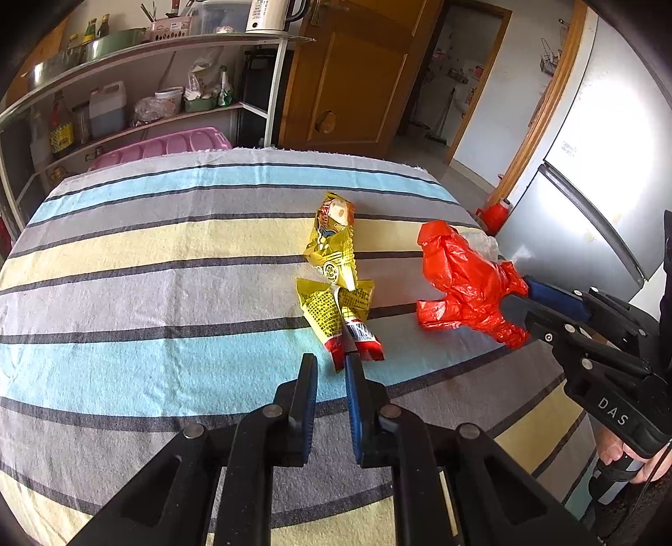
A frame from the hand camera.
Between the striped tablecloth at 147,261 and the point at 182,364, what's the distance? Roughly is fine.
9 centimetres
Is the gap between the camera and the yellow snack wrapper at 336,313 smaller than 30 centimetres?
yep
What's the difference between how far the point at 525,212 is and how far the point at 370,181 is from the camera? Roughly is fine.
29 centimetres
